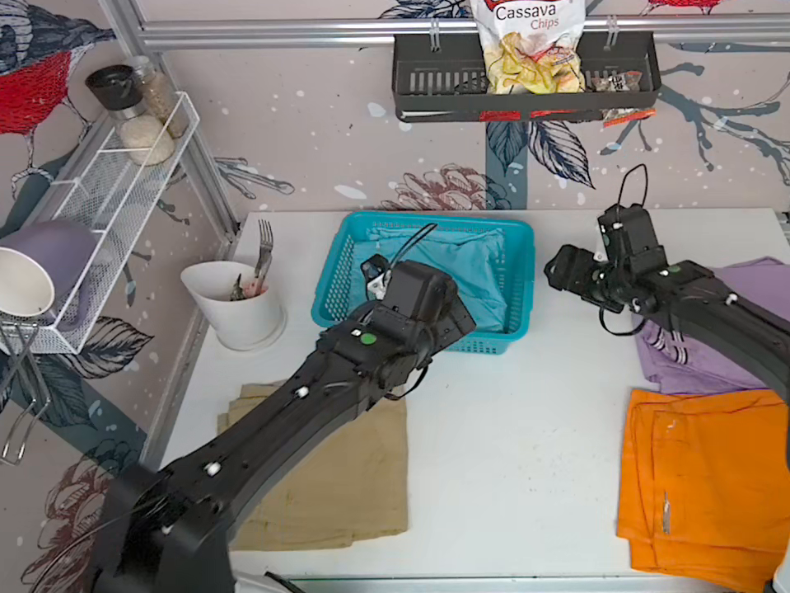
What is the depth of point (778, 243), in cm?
121.4
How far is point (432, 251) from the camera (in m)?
1.084
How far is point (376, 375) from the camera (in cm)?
57.9
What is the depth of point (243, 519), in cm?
46.0
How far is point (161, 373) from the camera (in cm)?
107.1
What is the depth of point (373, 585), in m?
0.951
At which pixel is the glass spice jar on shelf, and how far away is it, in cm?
(163, 96), 87.5 cm
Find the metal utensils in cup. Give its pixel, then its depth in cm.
(256, 284), 102.0 cm
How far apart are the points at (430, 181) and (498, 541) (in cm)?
69.2
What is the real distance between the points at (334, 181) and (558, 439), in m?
0.674
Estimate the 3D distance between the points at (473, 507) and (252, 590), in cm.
38.1
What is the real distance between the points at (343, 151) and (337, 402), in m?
0.725
